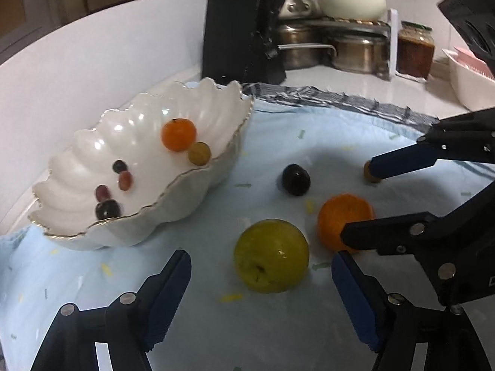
### Does reaching the yellow-green apple with the camera take a longer move than reaching the yellowish fruit located at column 199, row 152?
No.

### Looking at this photo, which side of the dark plum holds the yellowish fruit located at column 199, row 152, right or left?
Left.

### For someone opposite the camera, to bring the dark plum closer to the yellowish fruit located at column 199, row 152, should I say move it to your left or right?
Right.

